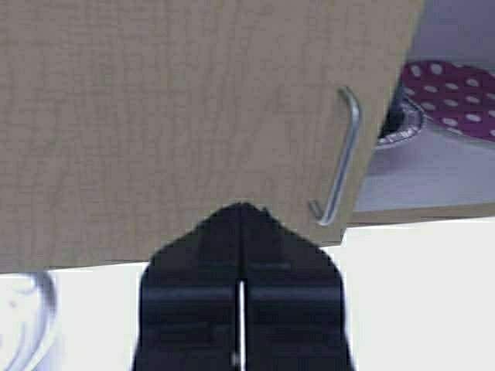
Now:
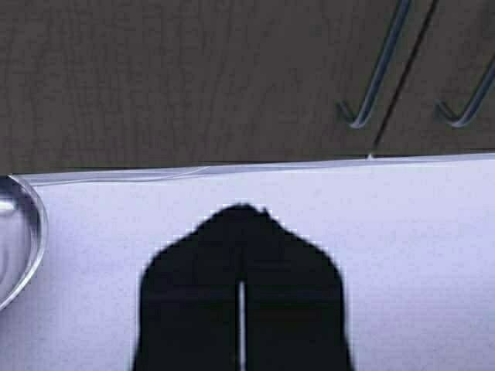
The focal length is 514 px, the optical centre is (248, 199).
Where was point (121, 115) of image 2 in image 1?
[124, 221]
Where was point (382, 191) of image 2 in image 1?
[378, 257]
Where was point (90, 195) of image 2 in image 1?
[103, 267]
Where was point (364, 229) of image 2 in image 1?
[361, 295]
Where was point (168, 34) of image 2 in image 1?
[162, 158]
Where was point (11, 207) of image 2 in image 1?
[31, 282]
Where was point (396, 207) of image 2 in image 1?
[392, 273]
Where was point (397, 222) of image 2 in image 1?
[393, 288]
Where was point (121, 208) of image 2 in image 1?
[132, 279]
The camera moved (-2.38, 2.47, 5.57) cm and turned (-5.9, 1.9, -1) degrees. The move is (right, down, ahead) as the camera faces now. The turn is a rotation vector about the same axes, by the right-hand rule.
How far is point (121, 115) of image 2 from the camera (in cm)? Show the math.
Same point in image 1: (124, 221)
Lens distortion: small
Without the rotation = (124, 221) rotated by (5.9, -1.9, 1) degrees = (106, 166)
Parallax in y = 166 − 115 = 51 px
Pixels from centre = 166 − 199 = -33 px
Depth = (focal length × move down − pixels from centre × move ahead) ÷ parallax = (514 × 2.47 − (-33) × 5.57) ÷ 51 = (1269.58 − (-183.81)) ÷ 51 = 1453.39 ÷ 51 = 28.5 cm
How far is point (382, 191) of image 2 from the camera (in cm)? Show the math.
Same point in image 1: (378, 257)
Lens distortion: small
Without the rotation = (378, 257) rotated by (5.9, -1.9, 1) degrees = (359, 206)
Parallax in x = 359 − 382 = -23 px
Pixels from centre = 359 − 248 = 111 px
Depth = (focal length × move right − pixels from centre × move ahead) ÷ parallax = (514 × (-2.38) − 111 × 5.57) ÷ (-23) = (-1223.32 − 618.27) ÷ (-23) = -1841.59 ÷ (-23) = 80.1 cm
